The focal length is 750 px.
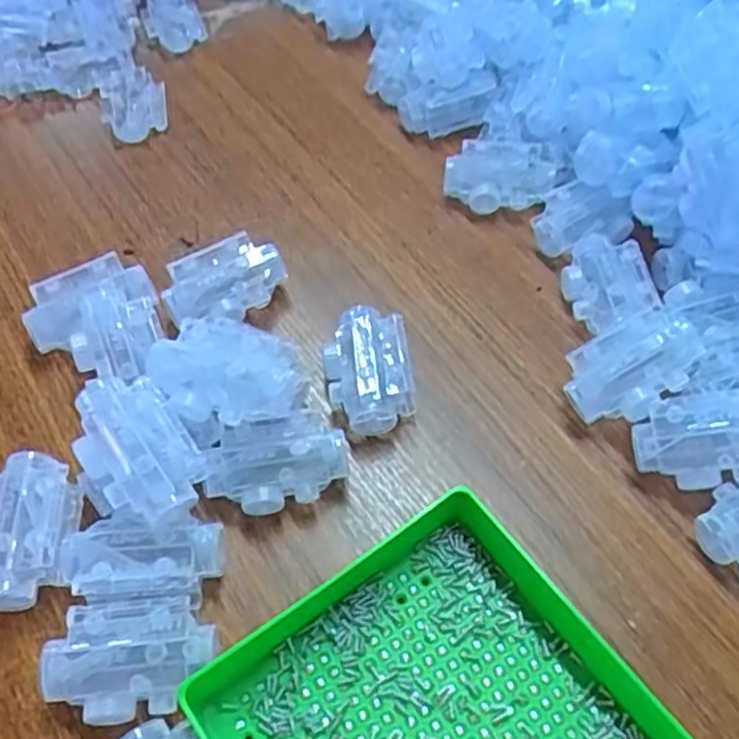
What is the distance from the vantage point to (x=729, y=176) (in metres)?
0.396

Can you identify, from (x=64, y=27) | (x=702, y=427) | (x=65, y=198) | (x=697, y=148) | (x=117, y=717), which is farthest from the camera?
(x=64, y=27)

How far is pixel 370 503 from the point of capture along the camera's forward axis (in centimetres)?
37.4

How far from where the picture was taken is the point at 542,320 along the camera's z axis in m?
0.435

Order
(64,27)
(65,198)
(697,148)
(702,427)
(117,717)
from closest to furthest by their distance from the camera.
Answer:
(117,717) → (702,427) → (697,148) → (65,198) → (64,27)

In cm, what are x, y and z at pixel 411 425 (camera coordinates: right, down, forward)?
(2.2, 3.0, 39.6)

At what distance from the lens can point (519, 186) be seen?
472mm

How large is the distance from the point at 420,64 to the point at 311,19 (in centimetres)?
13.5

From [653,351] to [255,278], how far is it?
0.217 meters

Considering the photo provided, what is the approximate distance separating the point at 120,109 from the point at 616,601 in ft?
1.469

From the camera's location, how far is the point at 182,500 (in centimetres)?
32.7

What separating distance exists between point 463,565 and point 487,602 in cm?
1.9

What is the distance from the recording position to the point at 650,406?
0.371 metres

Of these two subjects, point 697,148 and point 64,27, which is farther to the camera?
point 64,27

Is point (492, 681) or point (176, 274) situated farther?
point (176, 274)

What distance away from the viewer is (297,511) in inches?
14.60

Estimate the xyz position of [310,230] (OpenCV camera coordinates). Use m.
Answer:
(-0.037, -0.088, 0.474)

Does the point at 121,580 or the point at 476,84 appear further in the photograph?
the point at 476,84

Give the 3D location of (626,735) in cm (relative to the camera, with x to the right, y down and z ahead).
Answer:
(10.4, 14.8, 30.3)

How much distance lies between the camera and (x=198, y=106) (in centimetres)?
53.3

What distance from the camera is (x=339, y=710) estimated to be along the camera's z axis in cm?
30.9

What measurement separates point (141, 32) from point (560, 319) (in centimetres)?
38.6

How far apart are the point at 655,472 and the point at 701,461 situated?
0.072ft
